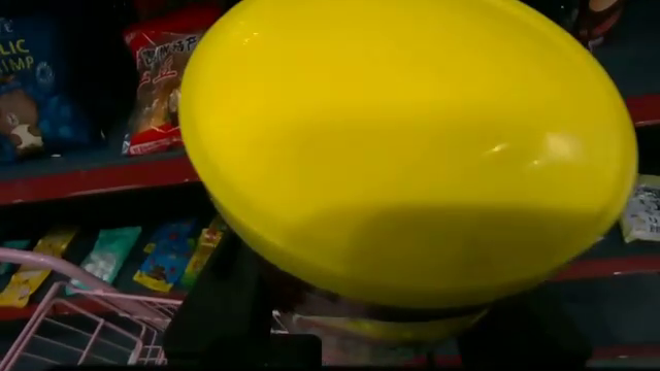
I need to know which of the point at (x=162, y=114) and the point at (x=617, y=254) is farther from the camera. the point at (x=617, y=254)
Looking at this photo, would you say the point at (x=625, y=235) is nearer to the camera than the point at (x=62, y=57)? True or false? false
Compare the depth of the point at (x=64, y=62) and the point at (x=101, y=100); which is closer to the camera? the point at (x=64, y=62)
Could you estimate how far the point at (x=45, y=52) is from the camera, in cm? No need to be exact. about 58 cm
